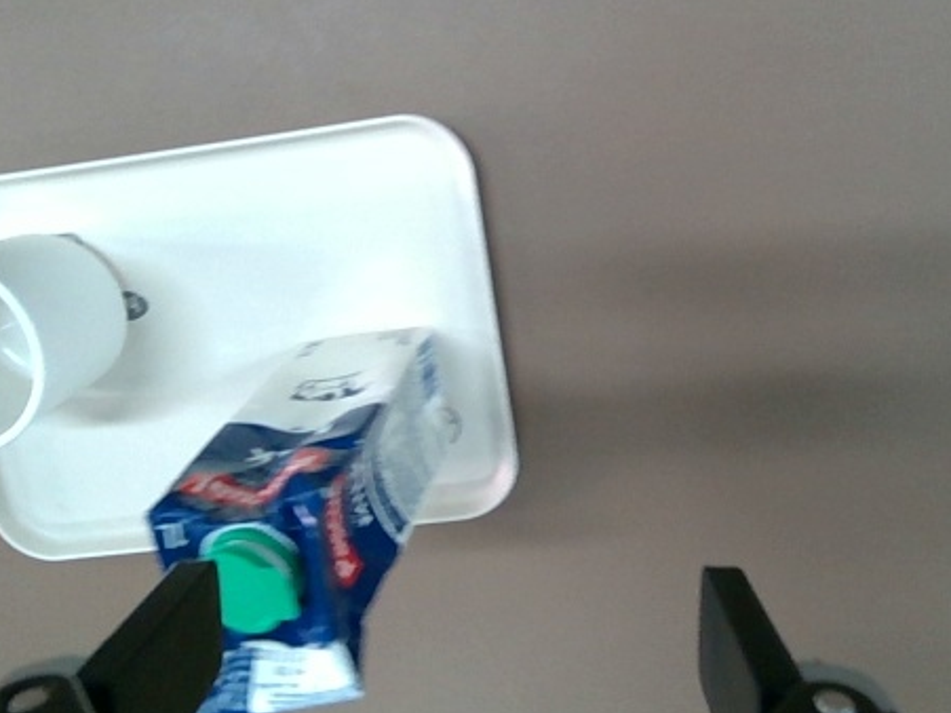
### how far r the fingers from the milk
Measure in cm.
Roughly 11.3 cm.

